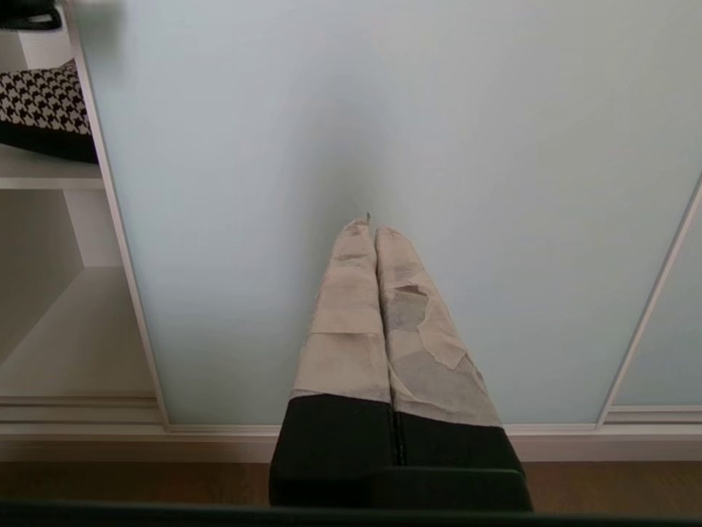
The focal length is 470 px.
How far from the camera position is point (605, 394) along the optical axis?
82.5cm

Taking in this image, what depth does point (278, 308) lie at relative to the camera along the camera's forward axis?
716mm

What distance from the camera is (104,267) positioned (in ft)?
4.042

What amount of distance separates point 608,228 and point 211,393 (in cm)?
66.3

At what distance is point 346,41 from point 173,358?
21.34 inches

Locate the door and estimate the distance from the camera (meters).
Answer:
(369,110), 0.572 meters

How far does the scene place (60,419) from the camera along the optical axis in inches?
33.70

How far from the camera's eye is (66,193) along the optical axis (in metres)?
1.119

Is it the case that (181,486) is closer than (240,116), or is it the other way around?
(240,116)

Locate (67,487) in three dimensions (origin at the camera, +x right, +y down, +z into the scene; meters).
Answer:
(-0.514, 0.406, 0.827)

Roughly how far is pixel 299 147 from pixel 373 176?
0.101 meters

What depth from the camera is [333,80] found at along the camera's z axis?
552 millimetres

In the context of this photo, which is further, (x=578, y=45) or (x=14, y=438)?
(x=14, y=438)

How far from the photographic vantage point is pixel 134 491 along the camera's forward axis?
825mm

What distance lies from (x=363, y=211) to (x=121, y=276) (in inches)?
33.12

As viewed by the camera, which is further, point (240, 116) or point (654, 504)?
point (654, 504)

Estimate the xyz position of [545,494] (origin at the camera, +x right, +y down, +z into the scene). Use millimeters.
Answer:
(351, 417, 866)

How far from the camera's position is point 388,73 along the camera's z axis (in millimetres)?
551
